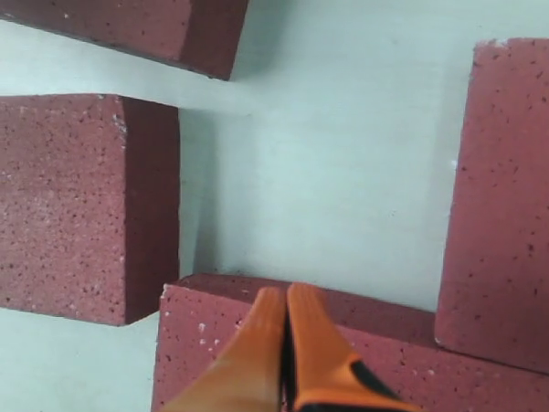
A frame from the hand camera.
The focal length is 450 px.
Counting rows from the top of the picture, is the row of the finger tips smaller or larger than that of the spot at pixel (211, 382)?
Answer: The row number is smaller for the finger tips.
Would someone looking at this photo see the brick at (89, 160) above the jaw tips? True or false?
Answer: True.
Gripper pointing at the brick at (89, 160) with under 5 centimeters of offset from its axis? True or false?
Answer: False.
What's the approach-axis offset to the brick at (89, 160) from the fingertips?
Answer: That'd be 0.123 meters.
